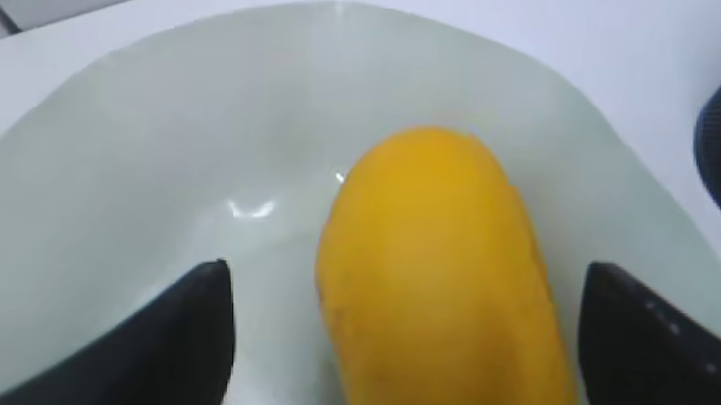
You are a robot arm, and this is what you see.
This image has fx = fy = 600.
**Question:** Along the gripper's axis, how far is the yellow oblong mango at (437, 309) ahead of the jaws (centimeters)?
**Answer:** 2.4 centimeters from the fingertips.

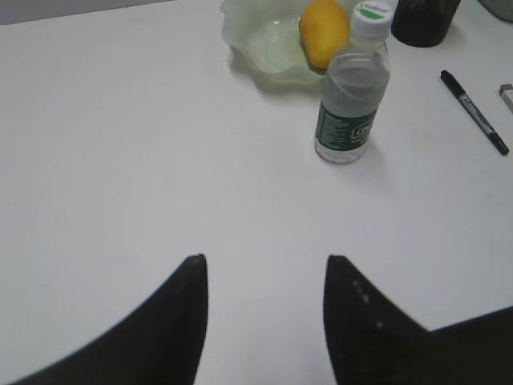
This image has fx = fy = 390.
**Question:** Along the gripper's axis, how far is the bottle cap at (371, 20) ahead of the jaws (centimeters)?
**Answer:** 23.4 centimeters from the fingertips.

